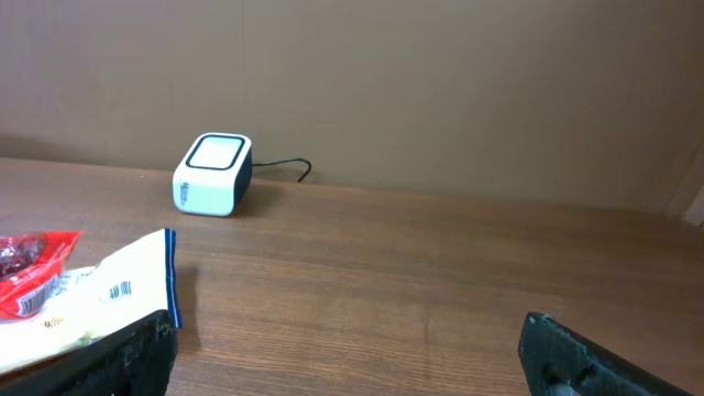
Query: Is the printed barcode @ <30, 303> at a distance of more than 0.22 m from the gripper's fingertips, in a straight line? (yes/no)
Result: yes
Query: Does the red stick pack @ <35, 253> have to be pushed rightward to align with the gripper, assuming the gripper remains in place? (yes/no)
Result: yes
